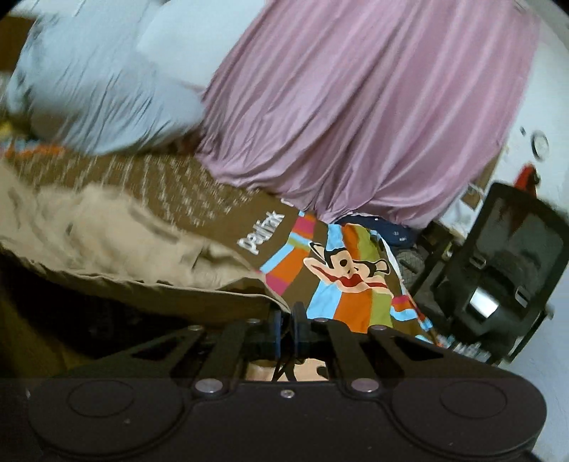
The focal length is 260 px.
The actual distance between the black chair @ x=498, y=263 and point x=511, y=281 is close to 4 inches.
The black chair @ x=498, y=263 and point x=146, y=165 differ in depth, and the closer of them is the black chair @ x=498, y=263.
In this image, the depth of point x=336, y=45 is roughly 45 inches.
The direct distance between point x=367, y=133 and point x=314, y=78 works out to 17 inches.
Along the camera's viewing axis, point x=367, y=133 is 54 inches out.
From the viewpoint of this photo, point x=314, y=78 is 47 inches away.
The direct distance between point x=336, y=45 and point x=375, y=57 works out to 9 inches.
From point x=508, y=154 to point x=146, y=165 it is 86 inches.
